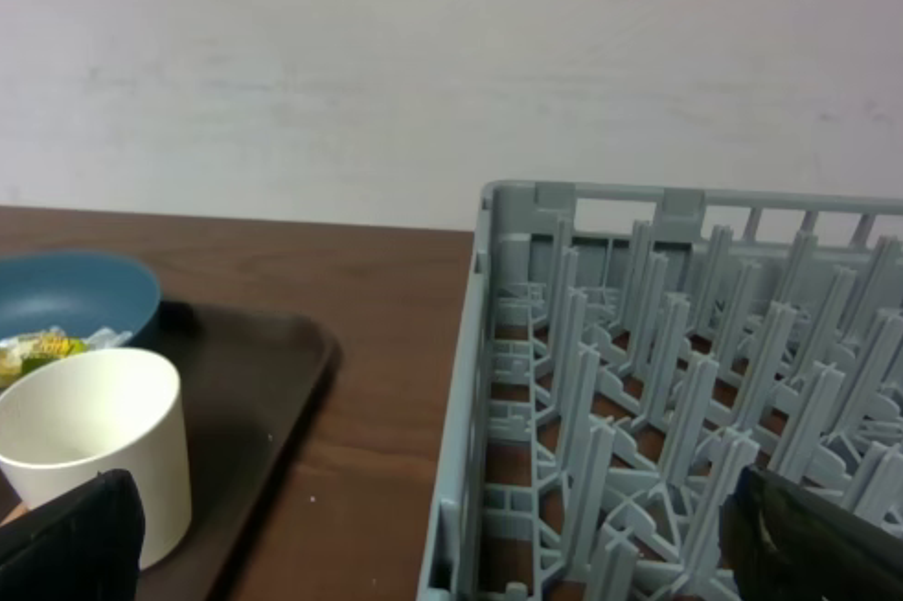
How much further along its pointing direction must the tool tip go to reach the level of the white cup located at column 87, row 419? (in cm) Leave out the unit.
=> 15.7
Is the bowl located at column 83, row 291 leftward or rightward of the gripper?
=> left
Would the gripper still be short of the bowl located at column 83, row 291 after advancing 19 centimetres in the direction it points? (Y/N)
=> Y
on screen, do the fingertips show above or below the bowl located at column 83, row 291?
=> below
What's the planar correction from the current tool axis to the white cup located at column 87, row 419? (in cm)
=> 15.8 to the left, then 9.3 down
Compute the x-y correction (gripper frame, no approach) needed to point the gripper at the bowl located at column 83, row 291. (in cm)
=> 25.7 to the left, then 10.5 down
